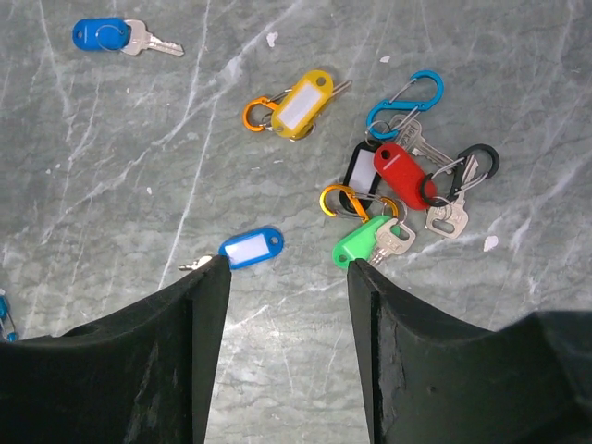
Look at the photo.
Which do the jaws come closer to, the green key tag or the blue-tagged key seen at [93, 34]? Tell me briefly.
The green key tag is closer.
